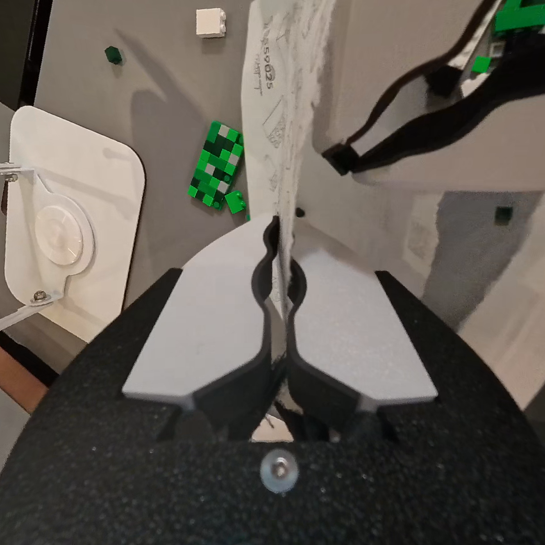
Q1. I want to know how far the spot at pixel <368, 60> is from the camera. Reply in plain English.
A1. Roughly 6 cm.

Q2. Estimate the distance that separates the spot at pixel <476, 150> and the spot at pixel <42, 147>. Reply in plain English.
A2. roughly 38 cm

Q3. Estimate the true distance between the spot at pixel <68, 171> and the spot at pixel <479, 263>. Reply in plain English.
A3. That's roughly 36 cm.

Q4. Compared with the spot at pixel <476, 150>, is the spot at pixel <235, 255> closer to the camera?
A4. no

Q5. Which is further into the scene, the spot at pixel <479, 263> or the spot at pixel <68, 171>? Reply in plain English.
A5. Probably the spot at pixel <68, 171>.

Q6. Depth of the spot at pixel <42, 147> from the viewer? Reply in plain English.
A6. It's about 32 cm away.

Q7. Please estimate how far the spot at pixel <368, 60> lies from the spot at pixel <234, 160>. Reply in plain English.
A7. I get 20 cm.

Q8. Give me the depth of the spot at pixel <234, 160>. Reply in plain English.
A8. The spot at pixel <234, 160> sits about 25 cm away.

